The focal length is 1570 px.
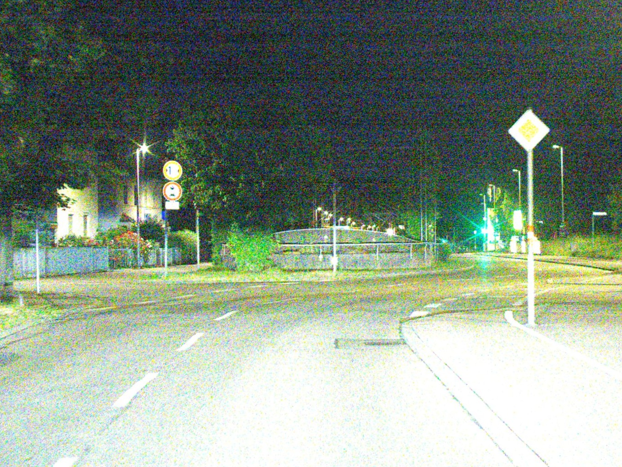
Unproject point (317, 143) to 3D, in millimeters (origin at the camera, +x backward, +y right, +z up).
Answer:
(-50997, 219, 2913)

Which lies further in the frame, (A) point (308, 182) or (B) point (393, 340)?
(A) point (308, 182)

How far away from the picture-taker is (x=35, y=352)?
19.3m

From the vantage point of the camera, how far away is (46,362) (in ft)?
57.8

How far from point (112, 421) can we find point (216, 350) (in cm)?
661

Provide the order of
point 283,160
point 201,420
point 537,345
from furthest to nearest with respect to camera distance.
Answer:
point 283,160
point 537,345
point 201,420

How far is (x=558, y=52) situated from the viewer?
21136mm

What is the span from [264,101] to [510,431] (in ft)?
133

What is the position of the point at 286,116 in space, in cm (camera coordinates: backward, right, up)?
(-5137, -82, 380)

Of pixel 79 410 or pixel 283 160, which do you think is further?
pixel 283 160

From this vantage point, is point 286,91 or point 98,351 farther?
point 286,91

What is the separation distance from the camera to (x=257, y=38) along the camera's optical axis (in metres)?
52.5

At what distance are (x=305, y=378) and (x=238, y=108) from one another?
36323 millimetres

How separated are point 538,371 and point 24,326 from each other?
10163 mm

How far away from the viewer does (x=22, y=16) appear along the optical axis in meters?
22.5

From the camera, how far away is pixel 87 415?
39.8 ft

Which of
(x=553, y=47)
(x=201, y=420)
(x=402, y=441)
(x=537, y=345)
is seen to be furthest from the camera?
(x=553, y=47)

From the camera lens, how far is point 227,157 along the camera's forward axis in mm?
51166

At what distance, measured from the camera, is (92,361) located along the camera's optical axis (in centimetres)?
1752

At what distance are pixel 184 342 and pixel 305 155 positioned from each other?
101 ft

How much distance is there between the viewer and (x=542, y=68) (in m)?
21.7

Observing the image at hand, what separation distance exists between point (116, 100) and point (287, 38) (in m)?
16.4

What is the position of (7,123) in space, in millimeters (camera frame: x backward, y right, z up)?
(-24093, -4668, 1673)
